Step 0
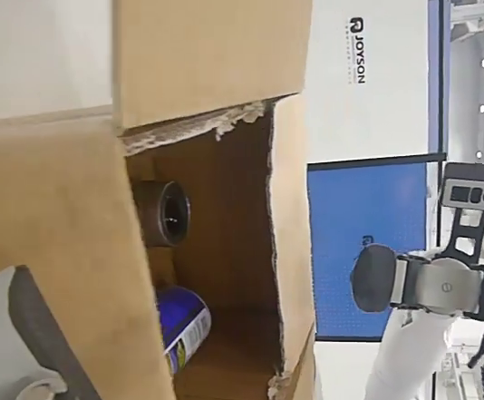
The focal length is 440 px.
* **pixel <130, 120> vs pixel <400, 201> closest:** pixel <130, 120>
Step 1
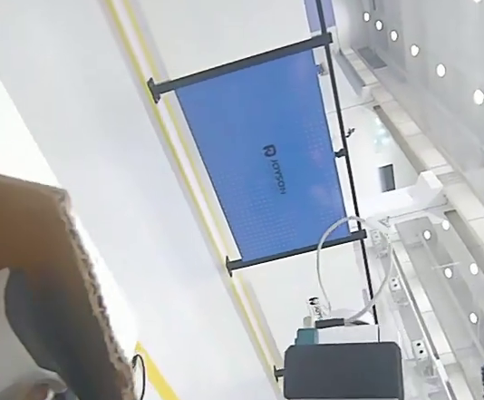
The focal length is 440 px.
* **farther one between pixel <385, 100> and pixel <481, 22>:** pixel <385, 100>
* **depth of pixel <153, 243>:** 8 ft
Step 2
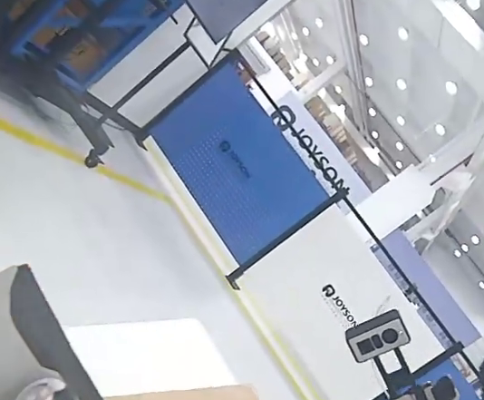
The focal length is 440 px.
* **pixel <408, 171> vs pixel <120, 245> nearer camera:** pixel <120, 245>
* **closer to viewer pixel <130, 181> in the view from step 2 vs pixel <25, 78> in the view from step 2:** pixel <25, 78> in the view from step 2
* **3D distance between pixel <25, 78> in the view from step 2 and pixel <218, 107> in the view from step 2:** 5 ft
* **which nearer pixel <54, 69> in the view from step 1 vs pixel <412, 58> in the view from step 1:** pixel <54, 69> in the view from step 1
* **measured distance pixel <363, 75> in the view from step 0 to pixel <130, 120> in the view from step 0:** 10 ft
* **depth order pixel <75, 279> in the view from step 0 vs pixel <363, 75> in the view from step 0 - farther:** pixel <363, 75> in the view from step 0
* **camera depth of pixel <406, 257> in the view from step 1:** 22 ft
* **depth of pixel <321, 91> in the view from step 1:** 10 ft
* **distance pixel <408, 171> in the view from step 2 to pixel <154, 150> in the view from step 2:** 11 ft
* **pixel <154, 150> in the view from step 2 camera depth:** 13 ft
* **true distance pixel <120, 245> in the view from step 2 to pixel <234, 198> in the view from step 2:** 4 ft
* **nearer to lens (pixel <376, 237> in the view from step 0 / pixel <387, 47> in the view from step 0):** pixel <387, 47> in the view from step 0
